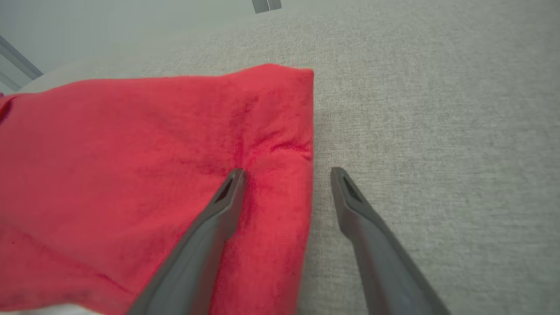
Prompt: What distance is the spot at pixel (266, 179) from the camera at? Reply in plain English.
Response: I'd estimate 102 millimetres.

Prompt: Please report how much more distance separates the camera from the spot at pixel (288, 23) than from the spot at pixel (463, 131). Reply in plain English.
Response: Close to 125 millimetres.

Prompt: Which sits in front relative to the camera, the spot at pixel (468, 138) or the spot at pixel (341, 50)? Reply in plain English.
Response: Going with the spot at pixel (468, 138).

